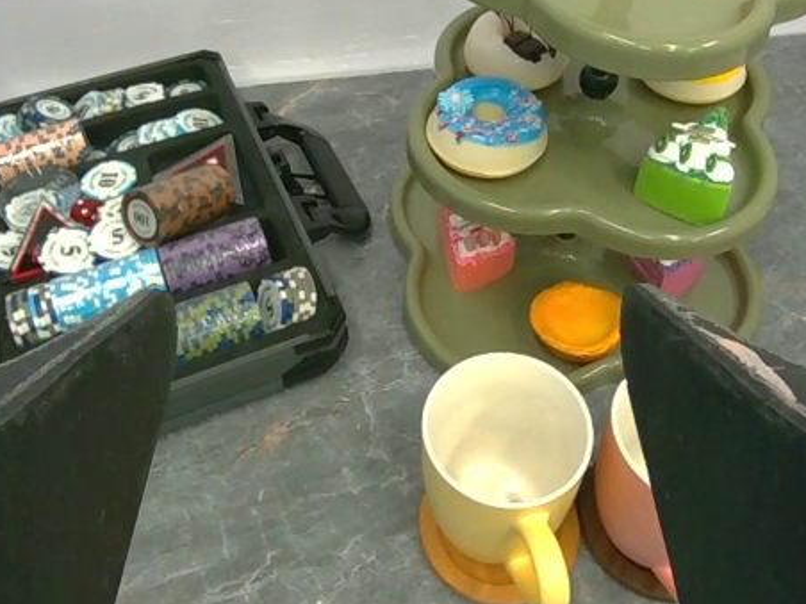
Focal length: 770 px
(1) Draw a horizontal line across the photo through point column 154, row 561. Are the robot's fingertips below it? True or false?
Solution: False.
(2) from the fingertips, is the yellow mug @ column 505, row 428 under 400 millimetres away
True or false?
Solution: True
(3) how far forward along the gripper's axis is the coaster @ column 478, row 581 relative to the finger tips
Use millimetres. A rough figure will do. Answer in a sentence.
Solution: The approach-axis offset between the TCP and the coaster @ column 478, row 581 is 26 millimetres.
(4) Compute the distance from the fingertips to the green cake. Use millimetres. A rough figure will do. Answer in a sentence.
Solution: Measured at the fingertips, my distance to the green cake is 302 millimetres.
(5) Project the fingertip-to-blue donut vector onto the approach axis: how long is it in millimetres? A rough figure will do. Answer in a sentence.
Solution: Measured along the approach axis, the fingertips are short of the blue donut by 227 millimetres.
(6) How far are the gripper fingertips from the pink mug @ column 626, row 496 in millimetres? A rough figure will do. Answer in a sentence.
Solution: The pink mug @ column 626, row 496 sits 268 millimetres from the gripper's fingertips.
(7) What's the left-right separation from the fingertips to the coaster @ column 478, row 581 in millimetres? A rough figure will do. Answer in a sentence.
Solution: The lateral move that lines the hand up with the coaster @ column 478, row 581 is 42 millimetres right.
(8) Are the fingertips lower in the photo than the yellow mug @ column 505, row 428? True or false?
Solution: False.
